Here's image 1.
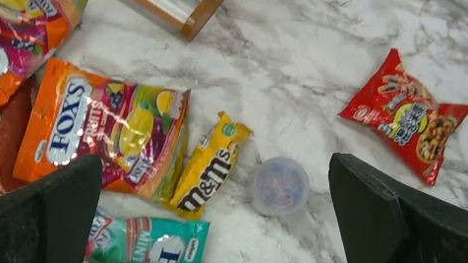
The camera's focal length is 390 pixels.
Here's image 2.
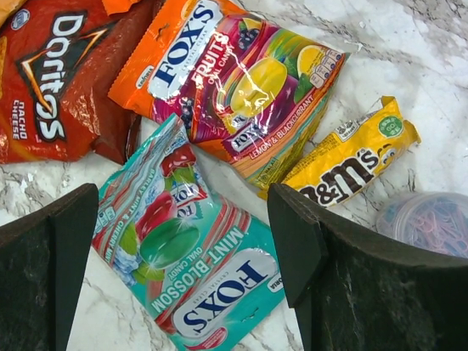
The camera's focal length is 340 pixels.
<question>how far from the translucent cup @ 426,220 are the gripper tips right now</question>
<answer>The translucent cup @ 426,220 is 17.6 centimeters away.</answer>
